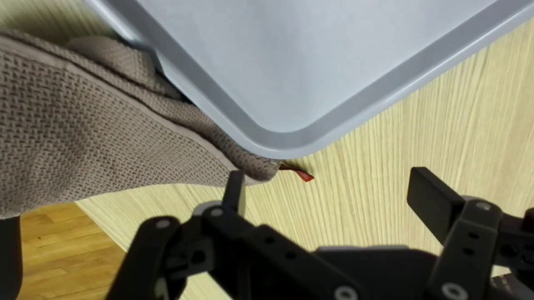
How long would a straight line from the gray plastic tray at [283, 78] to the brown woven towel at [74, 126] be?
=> 16.3cm
